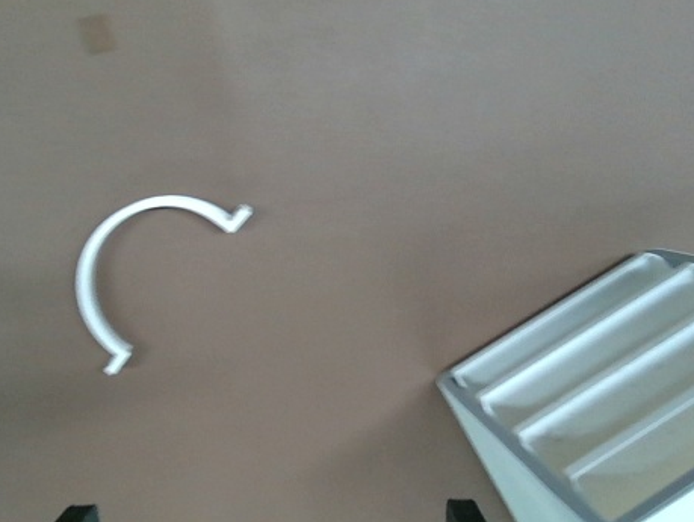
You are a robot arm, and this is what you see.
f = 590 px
Work out how far the surface at (x=604, y=120) is from the cabinet at (x=673, y=422).
(a) 0.484 meters (b) 0.330 meters
b
What depth does the camera see the surface at (x=156, y=338) at?
(a) 0.549 meters (b) 1.732 meters (c) 1.181 meters (d) 0.805 meters
a
Which is closer to the camera if you compare the cabinet at (x=673, y=422) and the surface at (x=449, y=288)?
(a) the cabinet at (x=673, y=422) (b) the surface at (x=449, y=288)
a
Depth of the surface at (x=192, y=327) from the viewer?
(a) 0.556 meters (b) 1.000 meters
a
Range to the surface at (x=604, y=120)?
(a) 0.331 meters (b) 0.626 meters (c) 1.186 meters
b
How far is the surface at (x=516, y=11) to the surface at (x=334, y=306)?
(a) 0.333 meters (b) 0.686 meters (c) 0.478 meters
a
Can you tell how far the surface at (x=334, y=306) is from the camera?
(a) 0.414 meters (b) 0.589 meters (c) 0.291 meters (d) 0.839 meters
b
